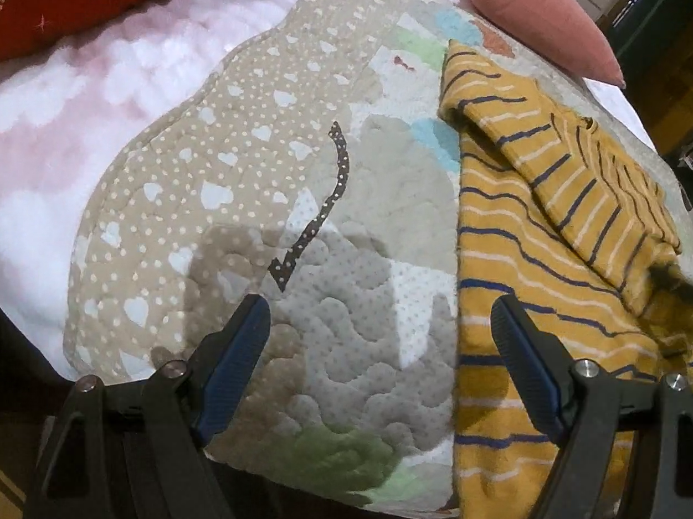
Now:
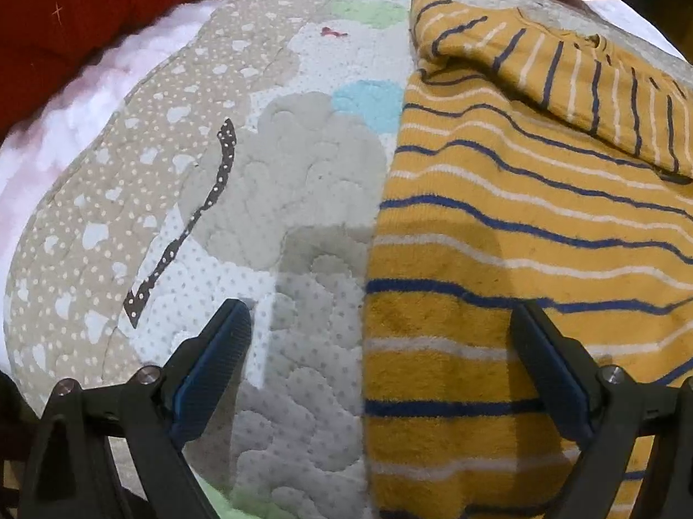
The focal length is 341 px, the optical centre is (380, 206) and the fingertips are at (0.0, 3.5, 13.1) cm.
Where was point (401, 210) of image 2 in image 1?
[476, 235]
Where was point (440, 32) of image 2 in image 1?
[473, 96]
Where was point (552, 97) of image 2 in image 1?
[542, 183]
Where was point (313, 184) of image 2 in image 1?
[409, 199]
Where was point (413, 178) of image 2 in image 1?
[482, 214]
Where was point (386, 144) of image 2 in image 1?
[452, 180]
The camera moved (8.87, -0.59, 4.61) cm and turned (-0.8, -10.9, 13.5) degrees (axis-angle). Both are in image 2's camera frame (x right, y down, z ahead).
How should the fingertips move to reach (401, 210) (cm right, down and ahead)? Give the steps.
Match in image 1: (476, 235)
Lens distortion: small
With the camera's turn undone = (476, 235) rotated by (0.8, 10.9, -13.5) degrees = (554, 199)
Parallax in x = 554 - 401 = 153 px
Pixels from centre = 554 - 380 = 174 px
Depth = (focal length * move right - pixels from centre * move ahead) / parallax = (341 * 8.87 - 174 * 4.61) / 153 = (3024.67 - 802.14) / 153 = 2222.53 / 153 = 14.5 cm
Right of the camera = (x - centre x) * depth / focal length = (401 - 380) * 14.5 / 341 = 0.9 cm
Down from the camera = (y - centre y) * depth / focal length = (210 - 206) * 14.5 / 341 = 0.2 cm
Offset = (right, down, depth) - fingertips = (0.9, 0.2, 14.5) - (0.0, 3.5, 13.1) = (0.9, -3.3, 1.4) cm
Between the fingers? no
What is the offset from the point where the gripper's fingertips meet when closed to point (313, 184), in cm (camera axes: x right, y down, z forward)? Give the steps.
Match in image 1: (409, 199)
Lens distortion: small
With the camera's turn undone = (409, 199) rotated by (0.8, 10.9, -13.5) degrees = (473, 179)
Parallax in x = 473 - 313 = 160 px
Pixels from centre = 473 - 380 = 93 px
Depth = (focal length * move right - pixels from centre * move ahead) / parallax = (341 * 8.87 - 93 * 4.61) / 160 = (3024.67 - 428.73) / 160 = 2595.94 / 160 = 16.2 cm
Right of the camera = (x - centre x) * depth / focal length = (313 - 380) * 16.2 / 341 = -3.2 cm
Down from the camera = (y - centre y) * depth / focal length = (184 - 206) * 16.2 / 341 = -1.0 cm
Offset = (right, down, depth) - fingertips = (-3.2, -1.0, 16.2) - (0.0, 3.5, 13.1) = (-3.2, -4.5, 3.1) cm
Between the fingers? no
